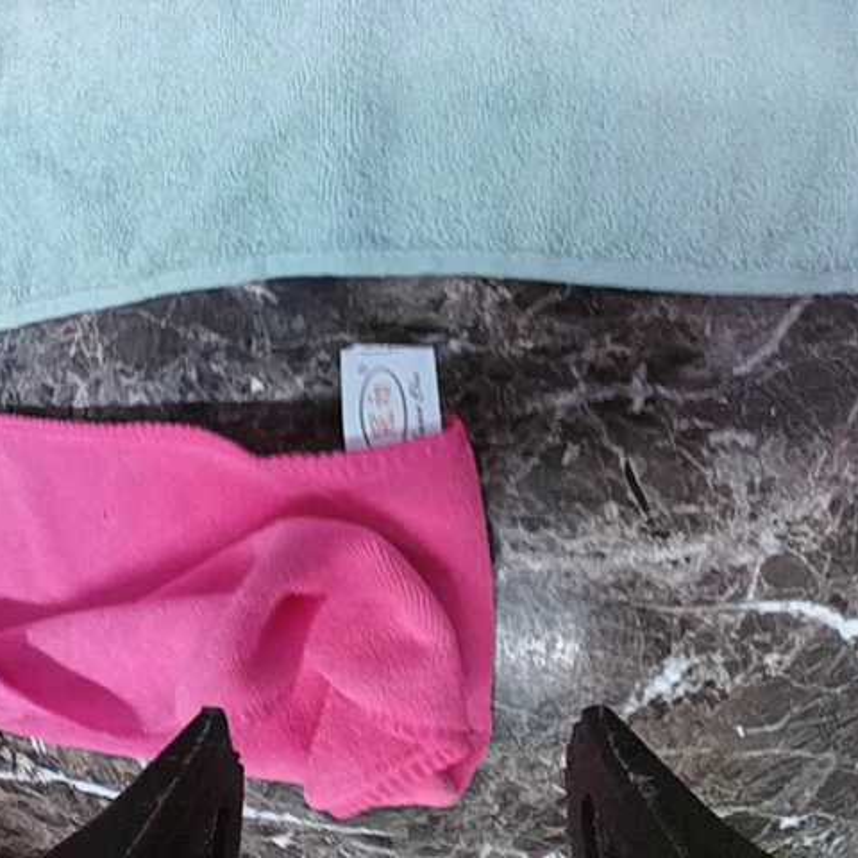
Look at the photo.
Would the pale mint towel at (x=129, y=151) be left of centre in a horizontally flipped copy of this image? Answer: No
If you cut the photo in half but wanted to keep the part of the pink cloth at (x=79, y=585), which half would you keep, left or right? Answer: Left
